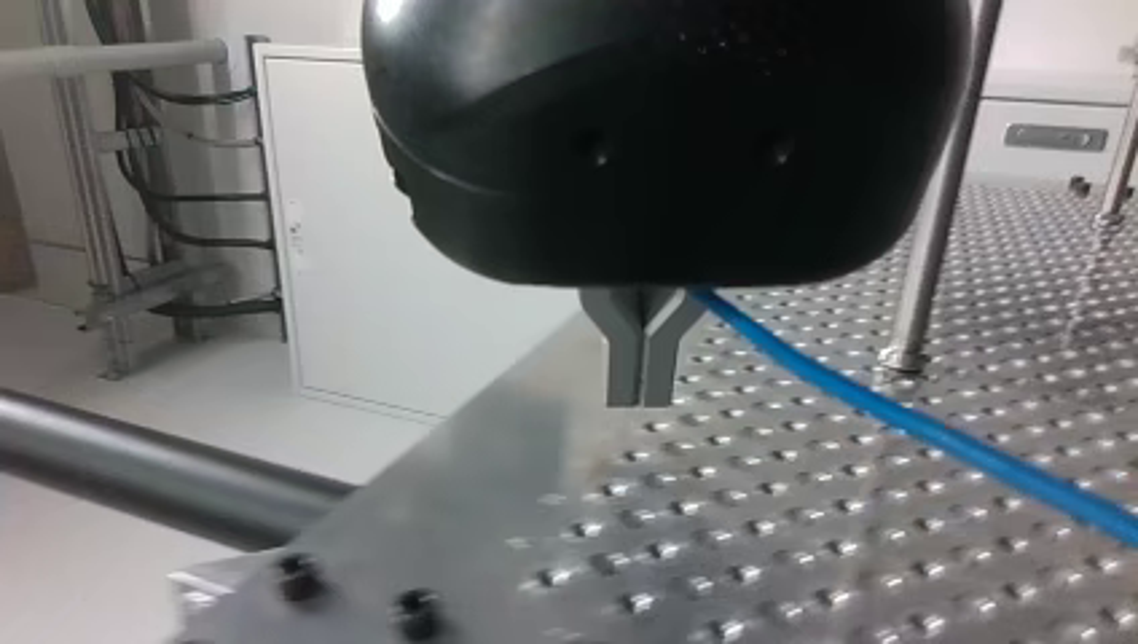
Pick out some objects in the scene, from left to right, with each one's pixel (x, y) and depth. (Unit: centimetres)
metal post: [95, 213]; 173.0 cm
metal frame: [116, 296]; 176.9 cm
black cable: [140, 186]; 180.2 cm
metal post: [181, 331]; 199.8 cm
dark metal pipe: [232, 500]; 26.8 cm
black cable: [248, 307]; 194.6 cm
black bolt: [299, 578]; 17.7 cm
white cabinet: [382, 320]; 159.9 cm
metal post: [905, 352]; 30.3 cm
white cabinet: [1077, 105]; 103.9 cm

